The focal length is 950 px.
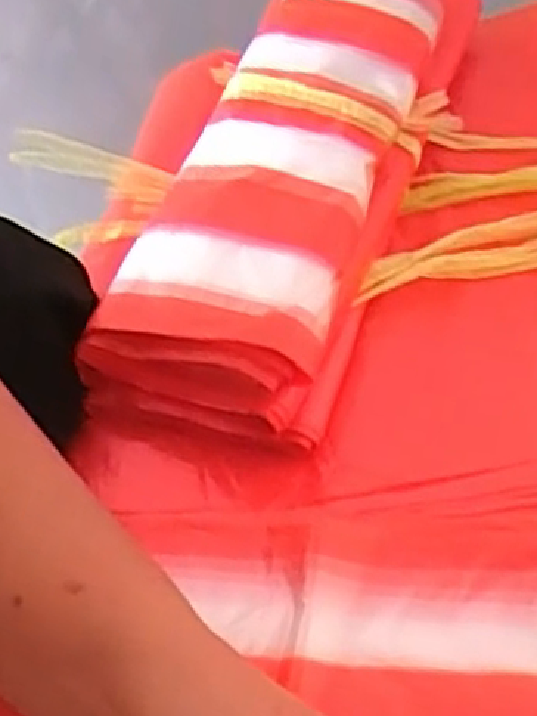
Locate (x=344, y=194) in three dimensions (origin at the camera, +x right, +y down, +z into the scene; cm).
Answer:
(3.6, -7.6, 46.1)

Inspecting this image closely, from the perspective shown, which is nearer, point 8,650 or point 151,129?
point 8,650

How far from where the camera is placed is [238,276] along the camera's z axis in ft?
1.400

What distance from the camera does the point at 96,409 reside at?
447 mm

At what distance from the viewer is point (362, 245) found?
469 millimetres

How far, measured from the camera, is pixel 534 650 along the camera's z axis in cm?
33.7

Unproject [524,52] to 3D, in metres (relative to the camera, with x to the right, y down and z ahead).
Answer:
(0.168, -0.198, 0.648)

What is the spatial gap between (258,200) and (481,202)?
0.460ft

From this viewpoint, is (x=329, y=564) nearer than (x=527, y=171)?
Yes

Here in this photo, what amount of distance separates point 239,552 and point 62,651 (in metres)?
0.096

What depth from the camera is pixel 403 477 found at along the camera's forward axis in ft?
1.354

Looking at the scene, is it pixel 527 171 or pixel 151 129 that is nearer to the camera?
pixel 527 171

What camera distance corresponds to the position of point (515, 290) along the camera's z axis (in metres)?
0.490

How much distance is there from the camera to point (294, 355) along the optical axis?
1.316ft

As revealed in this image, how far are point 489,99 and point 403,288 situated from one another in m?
0.244

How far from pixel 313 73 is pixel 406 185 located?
76mm

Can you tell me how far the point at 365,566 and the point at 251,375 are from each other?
0.093 meters

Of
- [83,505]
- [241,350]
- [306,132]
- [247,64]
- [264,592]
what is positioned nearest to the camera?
[83,505]

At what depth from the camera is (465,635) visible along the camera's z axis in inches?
13.56

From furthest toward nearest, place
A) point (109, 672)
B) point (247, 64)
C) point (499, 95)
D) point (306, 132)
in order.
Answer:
point (499, 95), point (247, 64), point (306, 132), point (109, 672)

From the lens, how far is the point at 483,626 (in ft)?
1.134

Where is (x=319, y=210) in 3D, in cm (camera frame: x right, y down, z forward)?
(2.4, -6.8, 45.2)

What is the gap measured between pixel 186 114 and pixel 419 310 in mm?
246
